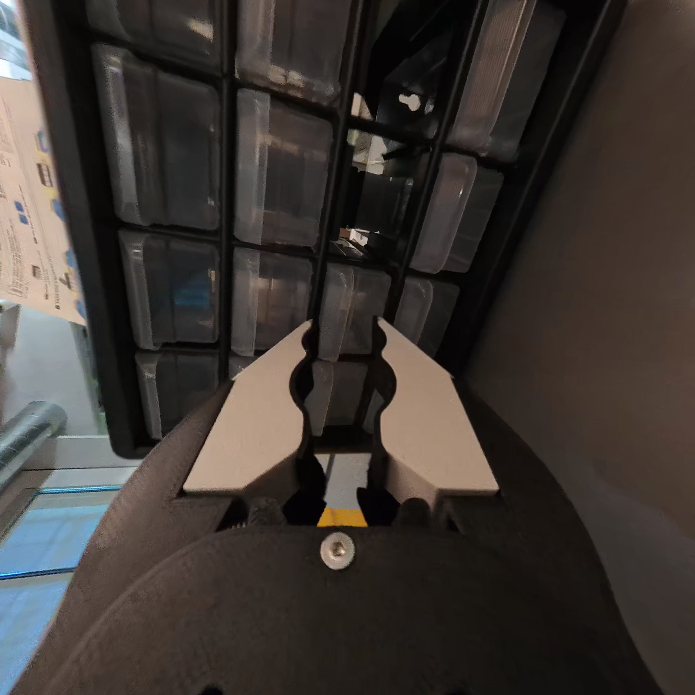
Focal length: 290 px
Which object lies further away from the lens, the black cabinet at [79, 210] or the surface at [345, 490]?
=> surface at [345, 490]
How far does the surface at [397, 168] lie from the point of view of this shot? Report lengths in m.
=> 0.169
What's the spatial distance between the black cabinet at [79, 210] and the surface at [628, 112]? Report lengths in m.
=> 0.223
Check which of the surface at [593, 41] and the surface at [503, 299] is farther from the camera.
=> surface at [503, 299]
